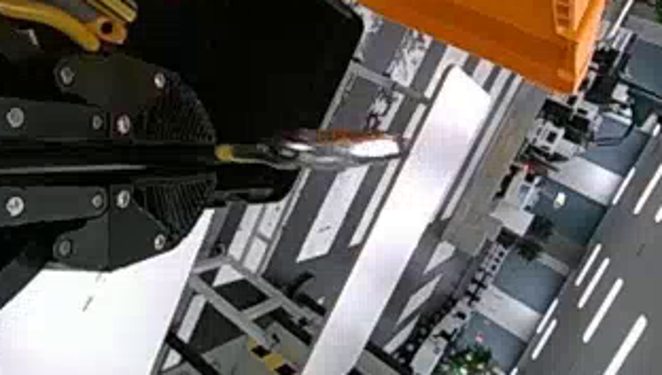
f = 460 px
Can you tell how far the spot at <412, 7> is from the camera? Use m. No need to be exact. About 0.4 m.
What's the distance from my viewpoint to the spot at <342, 181>? Use m. No need to be exact. About 2.8 m.
Can you tell how far the spot at <563, 291> is from the camera? Use m. No need to be exact. About 11.8 m.
